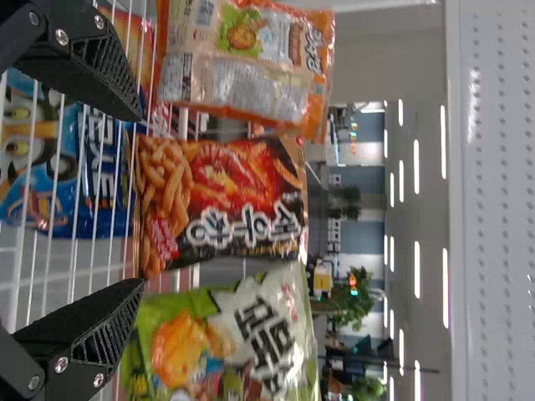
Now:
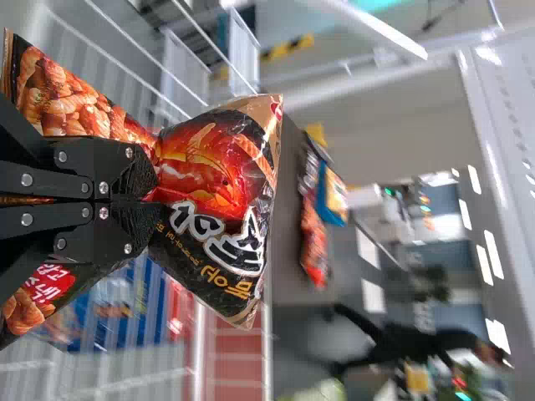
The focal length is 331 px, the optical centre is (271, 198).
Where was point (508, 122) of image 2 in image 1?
[467, 71]
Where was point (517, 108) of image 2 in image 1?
[477, 60]
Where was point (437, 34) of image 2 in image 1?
out of view
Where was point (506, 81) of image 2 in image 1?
[474, 33]
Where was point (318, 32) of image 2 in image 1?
out of view
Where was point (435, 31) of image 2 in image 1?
out of view
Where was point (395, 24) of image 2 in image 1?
out of view
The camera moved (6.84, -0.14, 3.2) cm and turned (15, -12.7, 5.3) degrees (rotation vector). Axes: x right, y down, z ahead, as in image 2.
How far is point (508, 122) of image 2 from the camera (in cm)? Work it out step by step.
Same point in image 1: (467, 71)
Lens distortion: small
Corrected for the turn = (467, 71) rotated by (-15, 12.7, -5.3) degrees = (551, 129)
Parallax in x = 551 - 508 = 43 px
Pixels from centre = 551 - 271 = 280 px
Depth = (focal length * move right - pixels from centre * move ahead) / parallax = (331 * 6.84 - 280 * 3.2) / 43 = (2264.04 - 896) / 43 = 1368.04 / 43 = 31.8 cm
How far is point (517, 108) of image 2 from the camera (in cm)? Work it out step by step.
Same point in image 1: (477, 60)
Lens distortion: small
Corrected for the turn = (477, 60) rotated by (-15, 12.7, -5.3) degrees = (560, 116)
Parallax in x = 560 - 517 = 43 px
Pixels from centre = 560 - 271 = 289 px
Depth = (focal length * move right - pixels from centre * move ahead) / parallax = (331 * 6.84 - 289 * 3.2) / 43 = (2264.04 - 924.8) / 43 = 1339.24 / 43 = 31.1 cm
